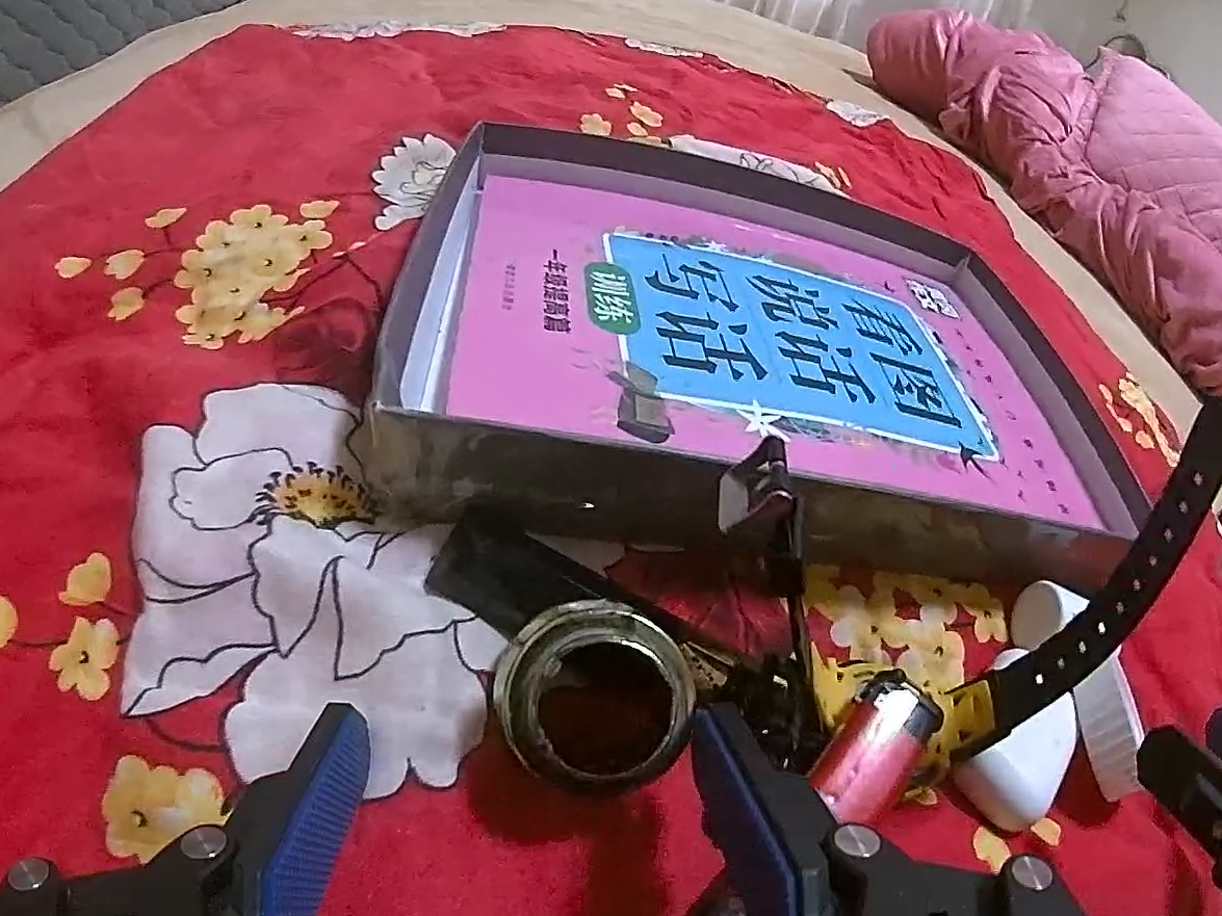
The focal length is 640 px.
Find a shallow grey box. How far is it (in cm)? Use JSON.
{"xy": [595, 476], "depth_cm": 15.2}
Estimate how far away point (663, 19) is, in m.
0.767
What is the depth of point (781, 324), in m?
0.237
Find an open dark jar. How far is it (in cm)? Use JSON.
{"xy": [595, 702], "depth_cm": 14.0}
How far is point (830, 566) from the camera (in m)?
0.180
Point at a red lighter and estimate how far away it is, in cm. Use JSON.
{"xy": [871, 747], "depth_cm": 12.7}
